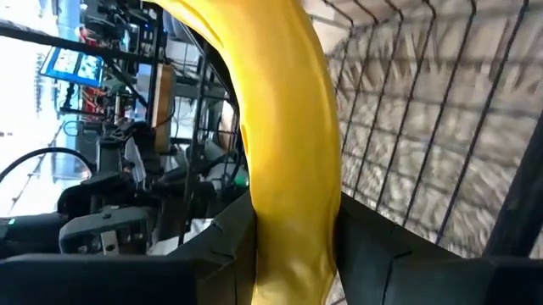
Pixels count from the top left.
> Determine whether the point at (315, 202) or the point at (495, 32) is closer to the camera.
point at (315, 202)
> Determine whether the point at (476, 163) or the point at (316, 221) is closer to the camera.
point at (316, 221)
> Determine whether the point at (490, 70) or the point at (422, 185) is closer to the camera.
point at (490, 70)
